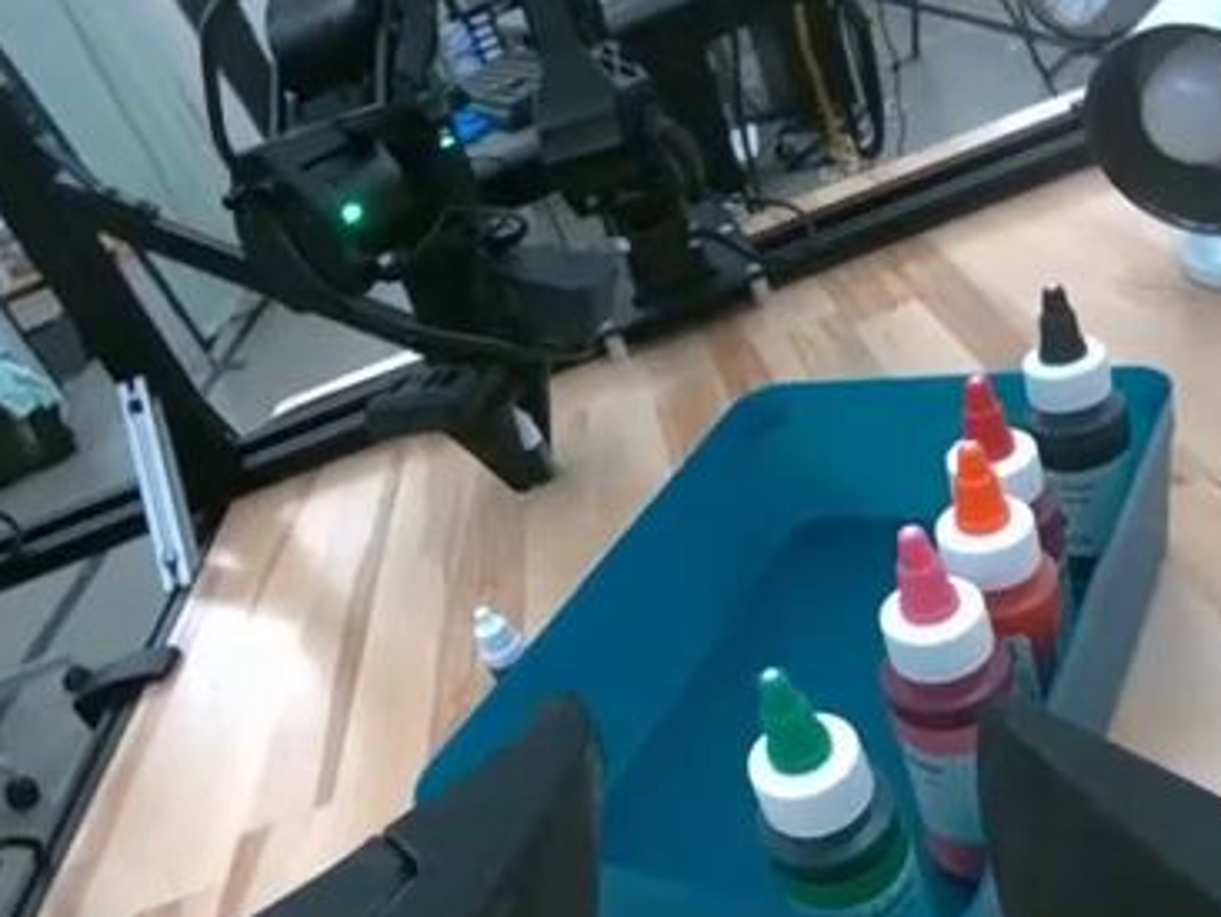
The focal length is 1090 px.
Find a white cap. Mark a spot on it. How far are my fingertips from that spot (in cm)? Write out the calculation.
Where the fingertips would meet: at (794, 736), depth: about 10.9 cm
White cap: at (812, 805), depth: about 24.9 cm
Ahead = object depth - fingertip depth = 24.9 - 10.9 = 14.0 cm
Right of the fingertips: about 1.8 cm
Down from the fingertips: about 4.0 cm
Total distance = sqrt(ahead^2 + right^2 + down^2) = sqrt(14.0^2 + 1.8^2 + 4.0^2) = 14.7 cm
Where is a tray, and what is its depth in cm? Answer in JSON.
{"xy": [738, 588], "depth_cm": 48.1}
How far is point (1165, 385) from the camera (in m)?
0.382
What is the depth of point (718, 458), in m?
0.472
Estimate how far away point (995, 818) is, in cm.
10.0
